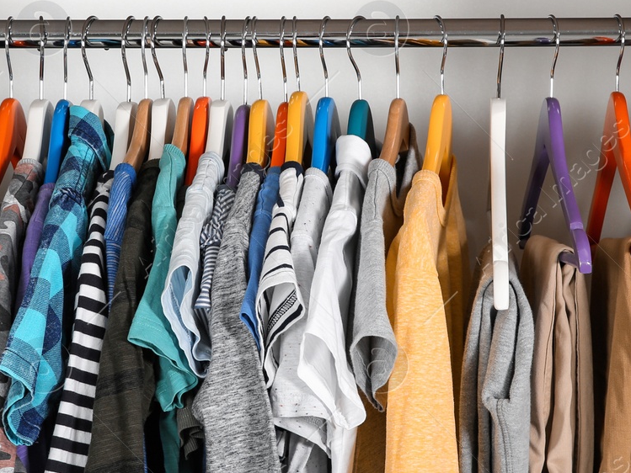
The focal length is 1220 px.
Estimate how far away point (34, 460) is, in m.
1.029
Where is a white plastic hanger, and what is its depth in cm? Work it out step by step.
Position in the image: (499, 183)
Opposite edges: (499, 13), (499, 307)
Apparent size = 307 - 13 = 294 px
True size ≈ 25.0 cm
Depth = focal length · true size / apparent size = 1220 · 25.0 / 294 = 103.7 cm
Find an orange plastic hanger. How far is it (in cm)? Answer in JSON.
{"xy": [622, 166], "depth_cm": 107.7}
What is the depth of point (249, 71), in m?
1.287
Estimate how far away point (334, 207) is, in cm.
101.9
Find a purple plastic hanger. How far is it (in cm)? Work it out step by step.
Position in the image: (560, 174)
Opposite edges: (549, 18), (585, 273)
Apparent size = √((585 - 549)² + (273 - 18)²) = 258 px
True size ≈ 23.2 cm
Depth = focal length · true size / apparent size = 1220 · 23.2 / 258 = 109.7 cm
